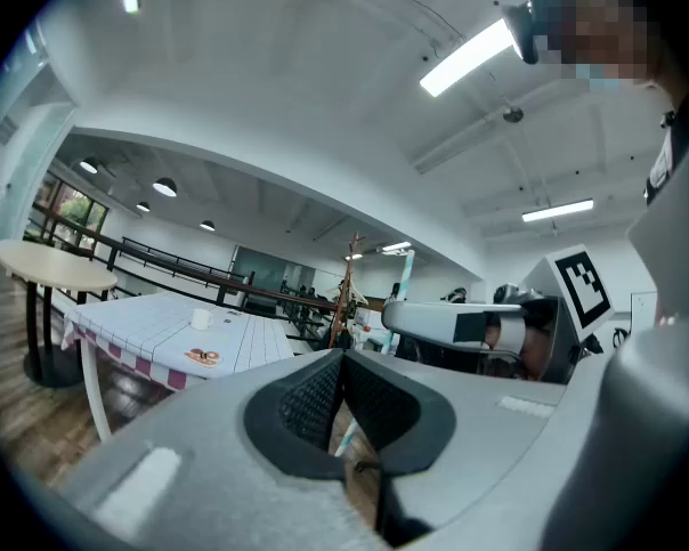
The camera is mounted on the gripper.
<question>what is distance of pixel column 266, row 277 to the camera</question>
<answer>Around 624.7 cm.</answer>
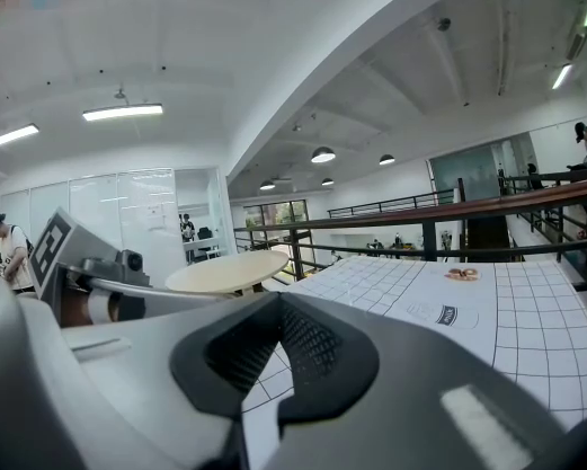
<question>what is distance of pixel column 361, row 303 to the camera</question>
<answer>Around 53.7 cm.</answer>
